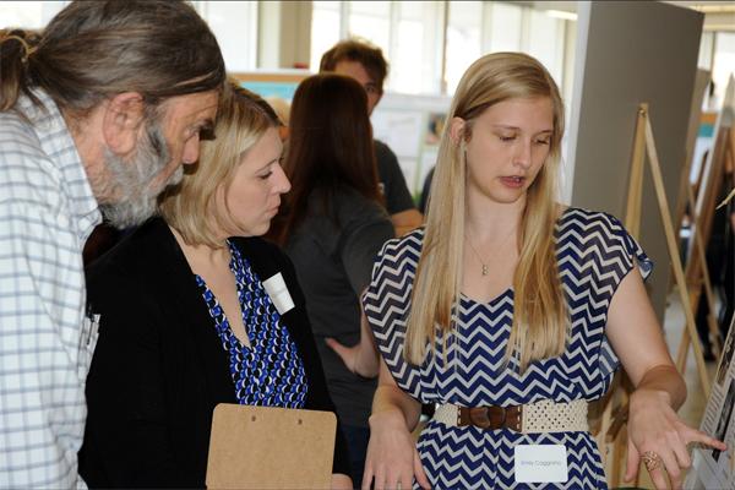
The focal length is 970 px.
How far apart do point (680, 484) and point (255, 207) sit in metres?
0.94

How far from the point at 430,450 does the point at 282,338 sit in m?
0.39

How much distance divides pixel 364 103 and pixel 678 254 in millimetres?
1234

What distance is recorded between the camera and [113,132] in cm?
129

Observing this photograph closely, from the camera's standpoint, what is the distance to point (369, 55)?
392 centimetres

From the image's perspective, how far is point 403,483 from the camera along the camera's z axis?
1763 mm

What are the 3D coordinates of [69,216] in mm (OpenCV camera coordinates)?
(-367, -35, 1198)

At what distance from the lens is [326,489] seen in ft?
4.83

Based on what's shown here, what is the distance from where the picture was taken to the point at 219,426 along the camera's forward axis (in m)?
1.45

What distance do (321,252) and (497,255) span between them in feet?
2.60

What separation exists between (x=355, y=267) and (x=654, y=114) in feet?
4.43

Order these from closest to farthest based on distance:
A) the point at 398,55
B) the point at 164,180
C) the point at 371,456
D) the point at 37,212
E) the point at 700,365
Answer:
1. the point at 37,212
2. the point at 164,180
3. the point at 371,456
4. the point at 700,365
5. the point at 398,55

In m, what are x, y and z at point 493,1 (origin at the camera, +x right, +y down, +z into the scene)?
(2.24, -4.33, 17.34)

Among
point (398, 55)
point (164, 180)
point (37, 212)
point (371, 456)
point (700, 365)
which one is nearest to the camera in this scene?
point (37, 212)

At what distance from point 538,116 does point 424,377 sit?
0.58 metres

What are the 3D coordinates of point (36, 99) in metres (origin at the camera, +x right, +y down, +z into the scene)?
(-0.43, -0.19, 1.26)

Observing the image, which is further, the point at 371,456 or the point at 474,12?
the point at 474,12

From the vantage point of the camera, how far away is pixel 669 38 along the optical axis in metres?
3.36

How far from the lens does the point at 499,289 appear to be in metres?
2.01

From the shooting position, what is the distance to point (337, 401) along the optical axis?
268 centimetres

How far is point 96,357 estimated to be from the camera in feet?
5.21

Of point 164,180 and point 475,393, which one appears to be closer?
point 164,180

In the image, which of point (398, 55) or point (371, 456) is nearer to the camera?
point (371, 456)
